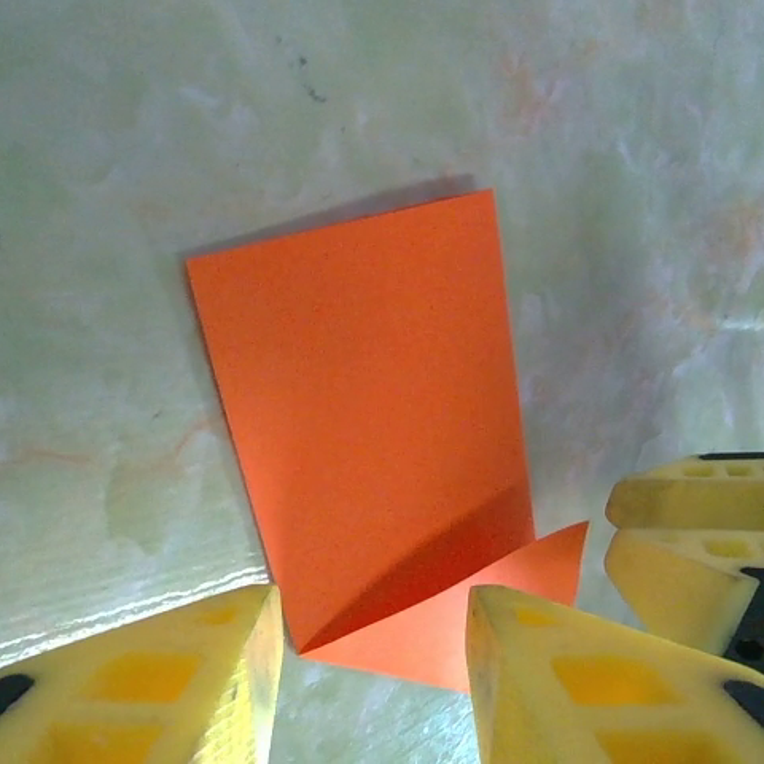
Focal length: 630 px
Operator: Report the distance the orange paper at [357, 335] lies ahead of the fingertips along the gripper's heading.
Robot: Approximately 79 mm
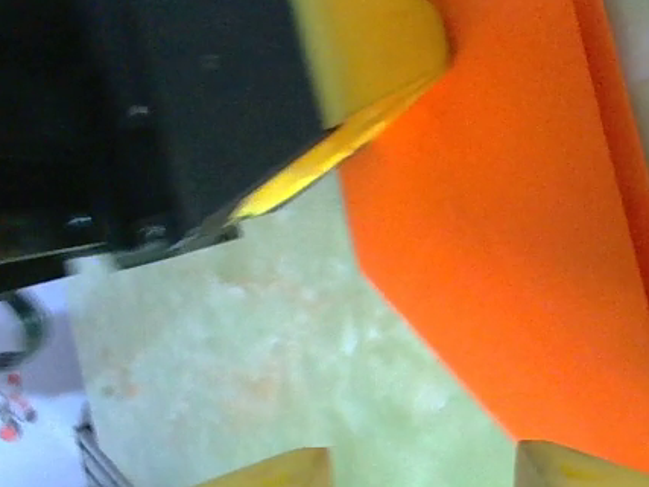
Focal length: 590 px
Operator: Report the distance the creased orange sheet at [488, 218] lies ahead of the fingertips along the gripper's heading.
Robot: Approximately 60 mm
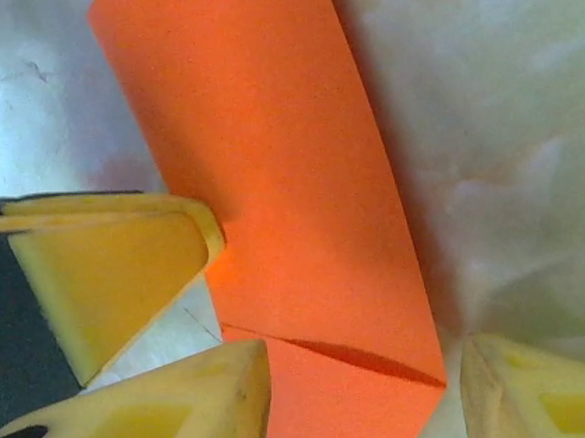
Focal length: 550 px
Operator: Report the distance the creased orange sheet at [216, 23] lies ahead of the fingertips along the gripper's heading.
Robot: Approximately 50 mm
